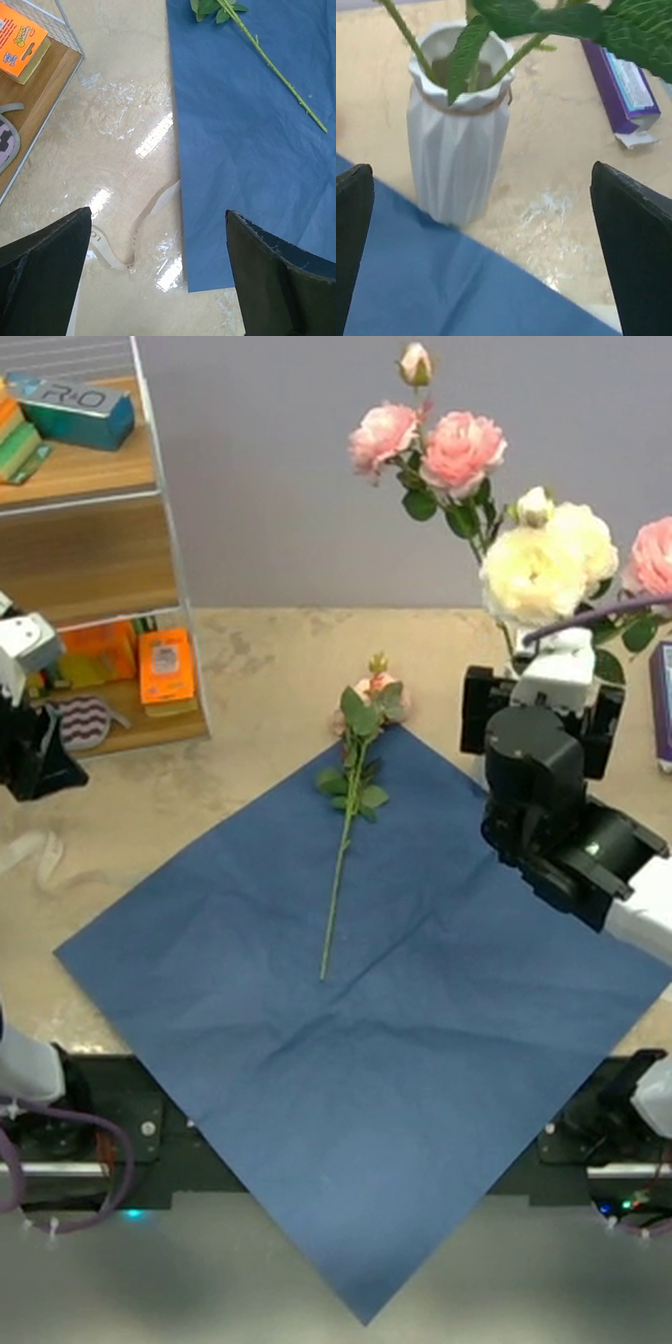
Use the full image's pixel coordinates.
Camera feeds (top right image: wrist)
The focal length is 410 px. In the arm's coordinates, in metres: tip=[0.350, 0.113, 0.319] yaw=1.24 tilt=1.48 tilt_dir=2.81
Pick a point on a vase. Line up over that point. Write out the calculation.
Vase: pixel (455, 143)
Spot straight below the gripper: (466, 316)
Offset right in the image ≈ -0.014 m
Offset up in the image ≈ 0.083 m
Image right, in the arm's axes = (cos(yaw), sin(yaw)) = (cos(1.24), sin(1.24)) = (0.325, 0.946)
Image up, in the arm's axes = (-sin(yaw), cos(yaw)) = (-0.946, 0.325)
Move = offset right × image right + offset up × image up = -0.014 × (0.325, 0.946) + 0.083 × (-0.946, 0.325) = (-0.083, 0.014) m
Goal = tip + move = (0.350, 0.113) + (-0.083, 0.014) = (0.267, 0.127) m
Length of the move = √((-0.083)² + 0.014²) = 0.084 m
Lined up to begin with (within 0.02 m)? 0.084 ≥ 0.02, so no
